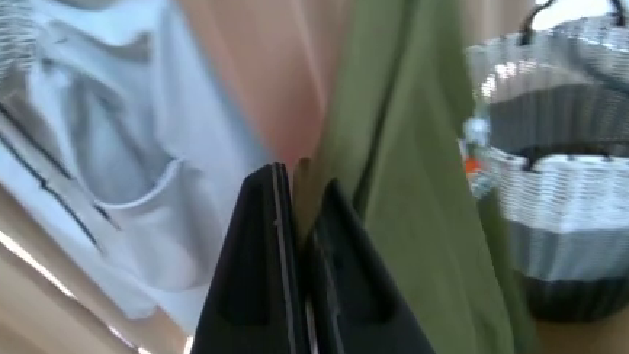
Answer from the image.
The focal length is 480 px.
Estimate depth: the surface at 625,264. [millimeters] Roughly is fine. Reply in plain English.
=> It's roughly 759mm from the lens.
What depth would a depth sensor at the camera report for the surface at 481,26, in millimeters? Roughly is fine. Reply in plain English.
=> Looks like 1008mm.
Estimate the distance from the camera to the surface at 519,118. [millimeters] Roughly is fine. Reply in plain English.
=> 816mm, roughly.
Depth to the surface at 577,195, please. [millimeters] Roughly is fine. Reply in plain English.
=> About 692mm.
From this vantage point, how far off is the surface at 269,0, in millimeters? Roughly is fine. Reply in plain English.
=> The surface at 269,0 sits about 680mm away.
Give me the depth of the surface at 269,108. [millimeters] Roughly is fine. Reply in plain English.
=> Around 779mm.
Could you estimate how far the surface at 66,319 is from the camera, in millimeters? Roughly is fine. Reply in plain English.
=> 719mm, roughly.
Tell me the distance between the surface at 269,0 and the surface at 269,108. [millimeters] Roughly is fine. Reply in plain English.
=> ~170mm
